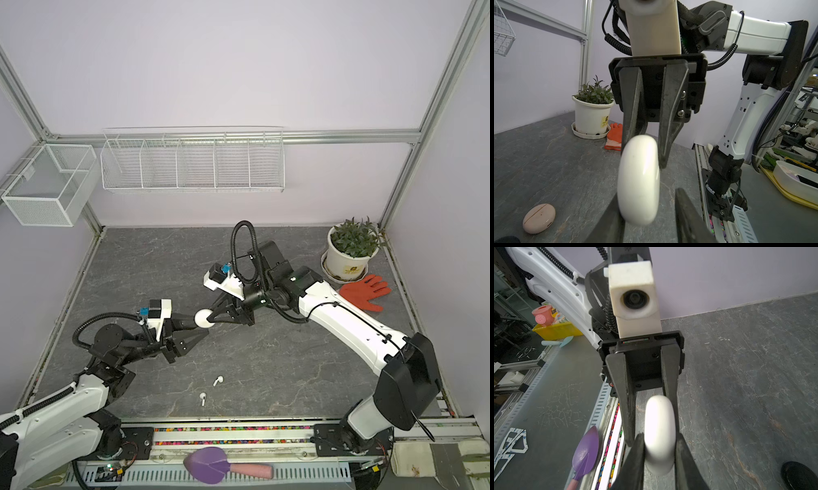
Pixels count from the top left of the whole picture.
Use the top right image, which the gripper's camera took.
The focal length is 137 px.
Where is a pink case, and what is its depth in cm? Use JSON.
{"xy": [538, 218], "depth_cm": 25.7}
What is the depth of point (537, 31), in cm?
53.2
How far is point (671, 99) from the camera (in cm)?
10.5
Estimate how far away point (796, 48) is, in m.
0.288
